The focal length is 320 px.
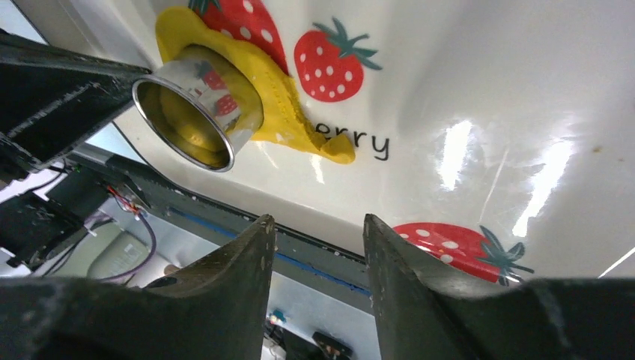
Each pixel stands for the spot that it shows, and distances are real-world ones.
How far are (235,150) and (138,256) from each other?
2.789 feet

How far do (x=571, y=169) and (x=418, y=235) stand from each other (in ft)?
0.310

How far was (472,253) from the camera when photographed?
18.3cm

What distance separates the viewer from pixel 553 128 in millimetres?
109

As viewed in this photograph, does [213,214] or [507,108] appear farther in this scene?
[213,214]

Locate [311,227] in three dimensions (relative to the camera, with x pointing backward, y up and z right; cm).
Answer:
(-26.5, -3.8, -0.7)

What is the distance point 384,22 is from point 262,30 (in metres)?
0.055

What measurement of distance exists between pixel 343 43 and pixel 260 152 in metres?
0.108

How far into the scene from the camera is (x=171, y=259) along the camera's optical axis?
82.8cm

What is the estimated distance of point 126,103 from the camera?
0.200 m

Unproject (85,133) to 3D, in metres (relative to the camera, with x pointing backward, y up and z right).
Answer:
(-0.197, 0.029, -0.145)

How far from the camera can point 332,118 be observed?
159 millimetres

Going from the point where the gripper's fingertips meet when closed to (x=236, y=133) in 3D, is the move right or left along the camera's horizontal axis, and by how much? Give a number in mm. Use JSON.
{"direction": "left", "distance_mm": 40}

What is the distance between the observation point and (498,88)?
4.28 inches

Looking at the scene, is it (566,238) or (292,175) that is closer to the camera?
(566,238)

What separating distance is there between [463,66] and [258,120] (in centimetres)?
10.2

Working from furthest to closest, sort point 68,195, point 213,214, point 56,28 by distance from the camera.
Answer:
point 68,195 → point 213,214 → point 56,28

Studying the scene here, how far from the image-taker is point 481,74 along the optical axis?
0.353 ft

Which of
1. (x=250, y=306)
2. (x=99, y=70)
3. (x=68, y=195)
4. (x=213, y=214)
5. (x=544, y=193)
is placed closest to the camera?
(x=250, y=306)

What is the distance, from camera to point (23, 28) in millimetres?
246

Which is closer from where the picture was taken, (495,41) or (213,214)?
(495,41)

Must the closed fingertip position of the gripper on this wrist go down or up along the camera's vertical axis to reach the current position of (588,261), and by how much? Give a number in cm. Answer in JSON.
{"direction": "down", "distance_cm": 1.9}

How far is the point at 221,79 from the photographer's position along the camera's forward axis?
150 millimetres

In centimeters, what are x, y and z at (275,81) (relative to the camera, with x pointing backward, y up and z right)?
(-15.0, 4.7, -2.1)

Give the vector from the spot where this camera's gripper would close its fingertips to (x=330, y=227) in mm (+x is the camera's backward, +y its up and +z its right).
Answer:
(-98, -18, 9)

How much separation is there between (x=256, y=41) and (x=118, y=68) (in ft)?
0.330

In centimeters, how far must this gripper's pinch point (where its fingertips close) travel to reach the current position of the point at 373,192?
5.1
